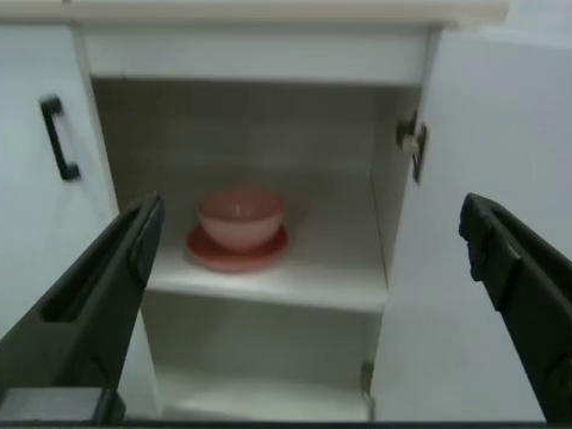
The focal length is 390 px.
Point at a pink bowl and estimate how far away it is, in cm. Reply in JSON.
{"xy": [240, 210], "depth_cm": 66.8}
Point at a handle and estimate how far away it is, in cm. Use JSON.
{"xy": [49, 103], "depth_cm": 42.4}
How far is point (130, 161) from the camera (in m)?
0.890
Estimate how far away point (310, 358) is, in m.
0.775
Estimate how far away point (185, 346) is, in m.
0.808
